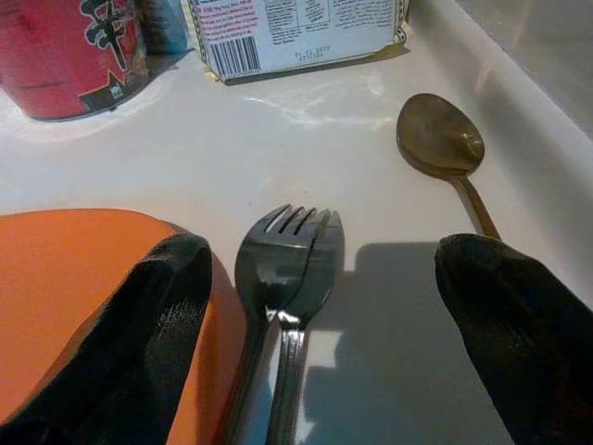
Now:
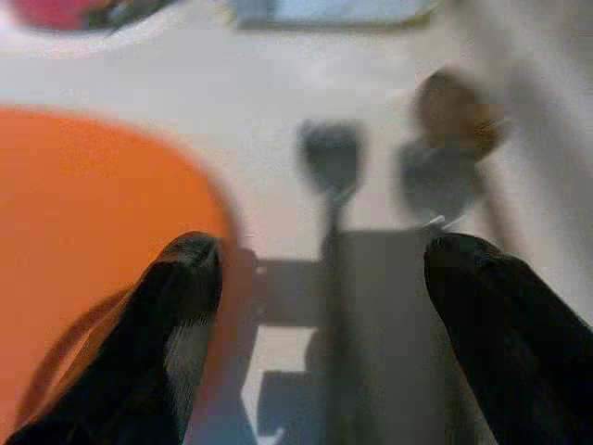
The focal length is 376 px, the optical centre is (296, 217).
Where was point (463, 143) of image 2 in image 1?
[453, 160]
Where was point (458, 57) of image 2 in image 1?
[435, 75]
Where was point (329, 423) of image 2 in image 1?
out of view
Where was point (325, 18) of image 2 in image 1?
[304, 61]
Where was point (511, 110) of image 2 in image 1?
[494, 121]
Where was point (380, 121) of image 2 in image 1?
[370, 152]
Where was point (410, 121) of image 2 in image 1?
[399, 147]
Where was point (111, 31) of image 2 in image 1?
[110, 109]
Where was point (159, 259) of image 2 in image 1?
on the gripper
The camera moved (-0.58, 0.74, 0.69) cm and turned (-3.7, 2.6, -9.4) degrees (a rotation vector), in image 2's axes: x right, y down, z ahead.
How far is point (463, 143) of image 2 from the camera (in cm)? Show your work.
Same point in image 1: (453, 160)
Lens distortion: small
With the camera's turn undone = (453, 160) rotated by (3.7, -2.6, 9.4) degrees = (444, 161)
Shift in x = 444 - 463 = -19 px
Pixels from centre = 444 - 296 = 148 px
Depth = (focal length * move right - pixels from centre * move ahead) / shift = (376 * (-0.58) - 148 * 0.69) / (-19) = (-218.08 - 102.12) / (-19) = -320.2 / (-19) = 16.9 cm
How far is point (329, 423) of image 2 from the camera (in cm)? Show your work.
Same point in image 1: out of view, so can't triangulate
Estimated depth: about 9.8 cm
